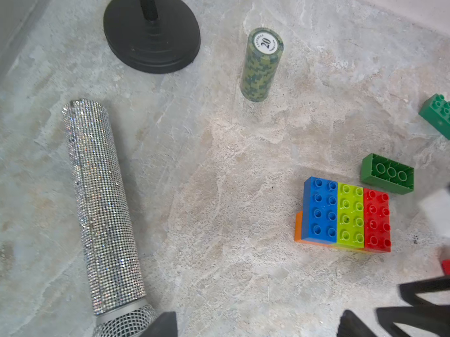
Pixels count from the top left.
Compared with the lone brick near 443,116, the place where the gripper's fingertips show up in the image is lower.
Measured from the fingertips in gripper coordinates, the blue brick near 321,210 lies 7 centimeters right, 3 centimeters down and 13 centimeters forward.
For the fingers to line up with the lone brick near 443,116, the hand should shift 28 centimeters right.
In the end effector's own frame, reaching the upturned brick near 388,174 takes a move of 17 centimeters right, 2 centimeters down and 21 centimeters forward.
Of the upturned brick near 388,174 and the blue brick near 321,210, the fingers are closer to the blue brick.
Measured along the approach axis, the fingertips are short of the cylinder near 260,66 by 21 centimeters.
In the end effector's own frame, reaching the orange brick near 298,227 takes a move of 5 centimeters right, 6 centimeters down and 14 centimeters forward.
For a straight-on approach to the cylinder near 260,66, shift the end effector 0 centimeters right and 9 centimeters up.
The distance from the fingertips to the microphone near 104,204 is 17 centimeters.
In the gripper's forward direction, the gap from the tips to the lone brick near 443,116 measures 28 centimeters.
